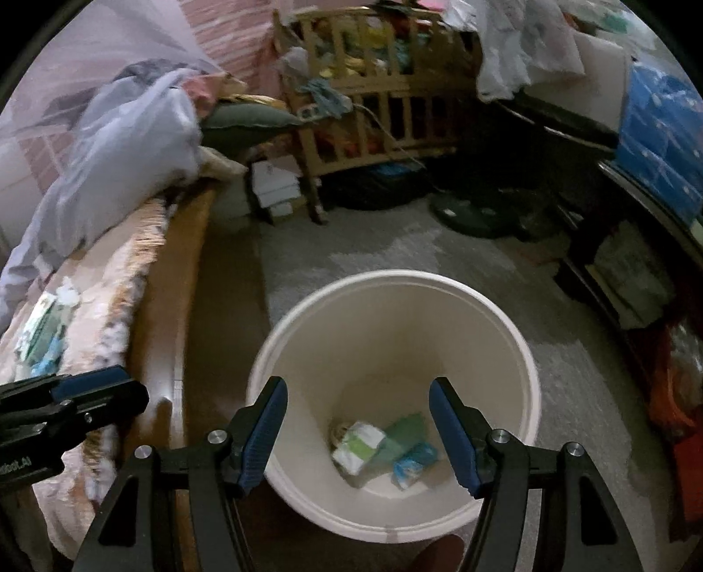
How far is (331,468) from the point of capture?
0.319 m

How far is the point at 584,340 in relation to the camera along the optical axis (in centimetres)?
54.1

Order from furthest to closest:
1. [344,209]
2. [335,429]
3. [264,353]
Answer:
1. [344,209]
2. [335,429]
3. [264,353]

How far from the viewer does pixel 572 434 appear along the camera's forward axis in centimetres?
39.4

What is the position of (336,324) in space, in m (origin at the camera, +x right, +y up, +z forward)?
(-0.017, -0.044, 0.309)

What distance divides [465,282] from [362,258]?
0.325 metres

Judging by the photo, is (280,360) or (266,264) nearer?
(280,360)

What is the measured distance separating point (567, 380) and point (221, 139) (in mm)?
879

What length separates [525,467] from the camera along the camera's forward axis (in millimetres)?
51

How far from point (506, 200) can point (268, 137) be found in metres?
0.933

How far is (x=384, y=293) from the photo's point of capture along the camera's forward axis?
0.989 feet

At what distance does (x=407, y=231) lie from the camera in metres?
0.933

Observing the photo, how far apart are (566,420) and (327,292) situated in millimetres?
608

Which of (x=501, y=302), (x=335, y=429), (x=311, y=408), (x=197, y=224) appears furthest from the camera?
(x=501, y=302)

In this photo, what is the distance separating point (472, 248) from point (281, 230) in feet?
2.337

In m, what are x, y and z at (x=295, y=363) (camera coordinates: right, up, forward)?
(-0.060, -0.082, 0.279)

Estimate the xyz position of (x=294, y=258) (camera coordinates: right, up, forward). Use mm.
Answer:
(-192, 93, 903)

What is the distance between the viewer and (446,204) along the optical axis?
966 millimetres

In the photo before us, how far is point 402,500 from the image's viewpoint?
298 mm

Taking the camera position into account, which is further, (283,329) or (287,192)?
(287,192)

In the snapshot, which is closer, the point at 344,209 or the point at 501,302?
the point at 501,302

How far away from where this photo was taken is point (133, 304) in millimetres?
185

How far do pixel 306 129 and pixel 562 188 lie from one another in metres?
0.967
